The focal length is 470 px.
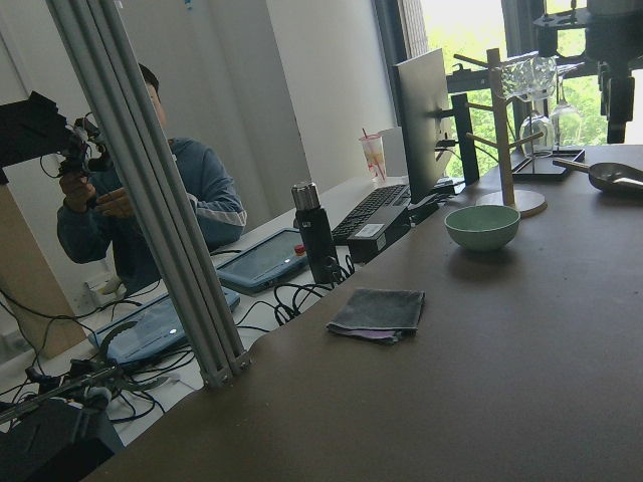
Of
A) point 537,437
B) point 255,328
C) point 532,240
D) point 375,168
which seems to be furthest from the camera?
point 375,168

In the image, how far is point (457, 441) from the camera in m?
0.48

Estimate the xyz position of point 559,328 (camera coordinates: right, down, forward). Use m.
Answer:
(0.310, 0.111, 0.610)

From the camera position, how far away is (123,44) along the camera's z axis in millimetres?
508

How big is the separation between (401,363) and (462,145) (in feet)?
2.61

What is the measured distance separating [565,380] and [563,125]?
0.90m

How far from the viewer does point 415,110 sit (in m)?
1.08

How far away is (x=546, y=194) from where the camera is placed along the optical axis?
1046 mm

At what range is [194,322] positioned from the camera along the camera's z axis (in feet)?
2.00

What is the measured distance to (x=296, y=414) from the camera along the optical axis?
568 millimetres

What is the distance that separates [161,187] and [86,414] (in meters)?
0.34

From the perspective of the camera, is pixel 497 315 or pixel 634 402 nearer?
pixel 634 402

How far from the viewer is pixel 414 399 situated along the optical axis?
54.9 centimetres

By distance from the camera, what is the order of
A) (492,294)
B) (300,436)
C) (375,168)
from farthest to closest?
(375,168), (492,294), (300,436)

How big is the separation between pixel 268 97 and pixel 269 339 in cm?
197.3

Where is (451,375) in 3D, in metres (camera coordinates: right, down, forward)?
(0.159, 0.161, 0.572)

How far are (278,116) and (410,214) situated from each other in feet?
4.64

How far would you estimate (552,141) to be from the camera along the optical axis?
1264mm

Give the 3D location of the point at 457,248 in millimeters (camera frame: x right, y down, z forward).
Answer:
(257, 9, 887)

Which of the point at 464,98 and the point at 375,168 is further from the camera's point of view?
the point at 375,168

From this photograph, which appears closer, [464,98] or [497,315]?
[497,315]

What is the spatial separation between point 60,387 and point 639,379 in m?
0.88

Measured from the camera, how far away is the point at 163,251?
568 mm
